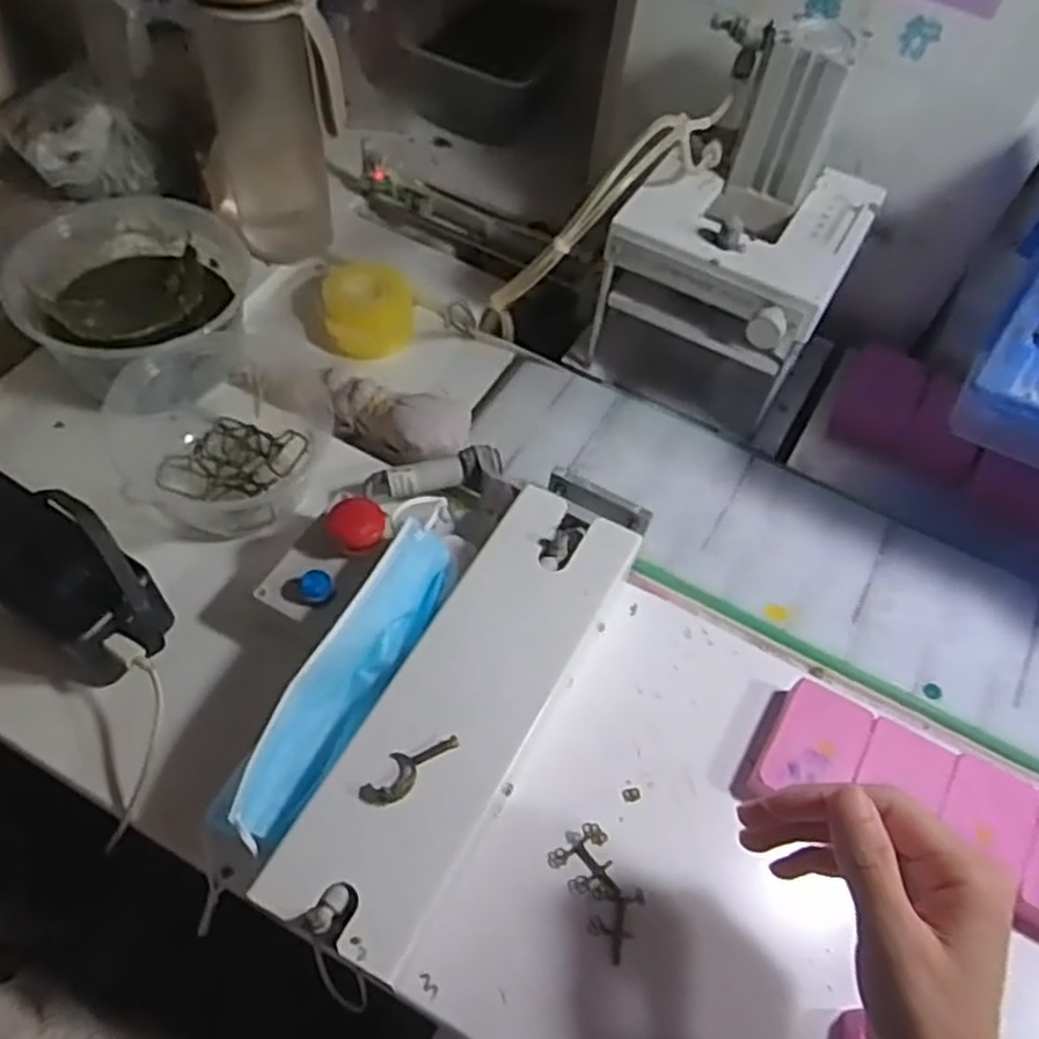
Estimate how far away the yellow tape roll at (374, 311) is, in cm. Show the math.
Endpoints: (368, 262), (368, 361)
True size ≈ 6.9 cm
Apparent size = 361 − 262 = 99 px
Focal length ≈ 810 px
Depth = focal length × true size / apparent size = 810 × 6.9 / 99 = 56.5 cm
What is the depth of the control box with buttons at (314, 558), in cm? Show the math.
Endpoints: (376, 502), (283, 615)
True size ≈ 7.8 cm
Apparent size = √((376 − 283)² + (615 − 502)²) = 146 px
Depth = focal length × true size / apparent size = 810 × 7.8 / 146 = 43.3 cm
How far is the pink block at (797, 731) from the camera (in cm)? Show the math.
Endpoints: (810, 678), (756, 797)
True size ≈ 6.8 cm
Apparent size = √((810 − 756)² + (797 − 678)²) = 131 px
Depth = focal length × true size / apparent size = 810 × 6.8 / 131 = 42.0 cm
